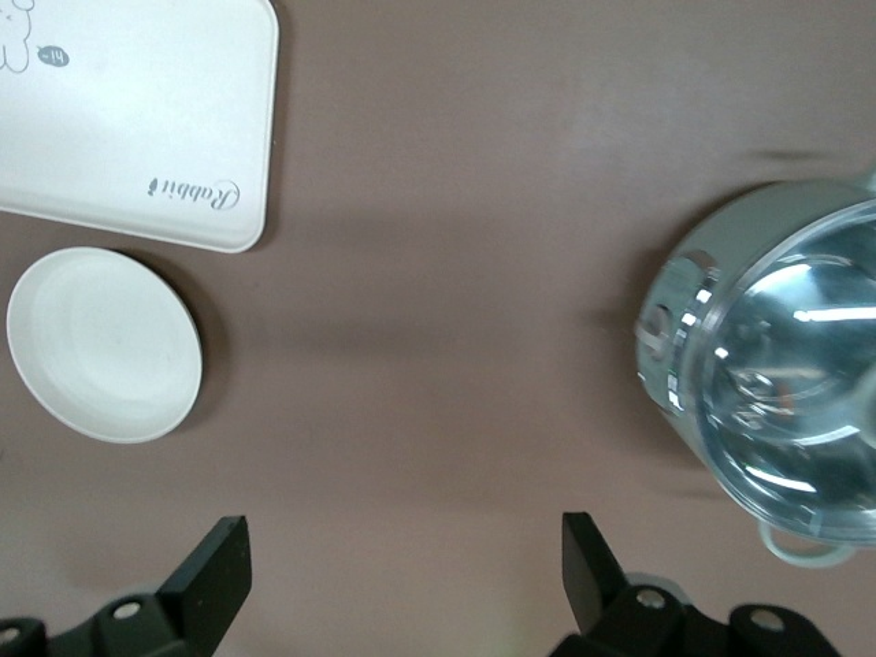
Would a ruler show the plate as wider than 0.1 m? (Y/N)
Y
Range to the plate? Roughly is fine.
~0.53 m
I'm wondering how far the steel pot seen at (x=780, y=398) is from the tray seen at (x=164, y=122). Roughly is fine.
~0.57 m
